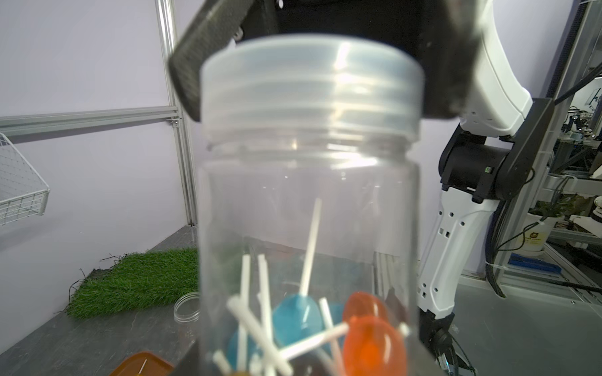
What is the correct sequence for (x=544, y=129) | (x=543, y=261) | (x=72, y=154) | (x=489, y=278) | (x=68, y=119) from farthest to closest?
(x=543, y=261) > (x=489, y=278) > (x=72, y=154) > (x=68, y=119) > (x=544, y=129)

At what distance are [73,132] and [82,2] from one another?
10.71 inches

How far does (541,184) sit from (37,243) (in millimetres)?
1133

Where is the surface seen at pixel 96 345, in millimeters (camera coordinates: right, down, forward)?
(-404, 290, 450)

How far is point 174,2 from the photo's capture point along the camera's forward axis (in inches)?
27.01

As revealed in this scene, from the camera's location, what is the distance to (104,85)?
556mm

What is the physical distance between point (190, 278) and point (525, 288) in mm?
890

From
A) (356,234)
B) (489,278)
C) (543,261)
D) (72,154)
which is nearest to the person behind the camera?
(356,234)

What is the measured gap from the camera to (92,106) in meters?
0.534

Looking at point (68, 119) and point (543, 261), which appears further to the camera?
point (543, 261)

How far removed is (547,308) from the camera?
0.569 m

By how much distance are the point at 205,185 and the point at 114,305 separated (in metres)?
0.631

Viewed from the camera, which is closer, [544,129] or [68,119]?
[544,129]

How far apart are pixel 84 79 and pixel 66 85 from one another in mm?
42

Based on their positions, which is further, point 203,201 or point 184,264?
point 184,264

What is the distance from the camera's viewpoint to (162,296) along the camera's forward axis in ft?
1.723

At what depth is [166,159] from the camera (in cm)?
77.3

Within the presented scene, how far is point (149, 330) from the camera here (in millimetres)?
480

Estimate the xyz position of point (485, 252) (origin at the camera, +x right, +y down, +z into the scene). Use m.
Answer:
(0.517, 0.167, 0.634)

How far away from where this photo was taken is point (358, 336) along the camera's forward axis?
0.048m

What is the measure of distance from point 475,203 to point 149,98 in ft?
2.738

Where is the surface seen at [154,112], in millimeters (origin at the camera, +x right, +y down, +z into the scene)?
(-446, -216, 682)

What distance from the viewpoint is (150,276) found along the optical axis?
554mm
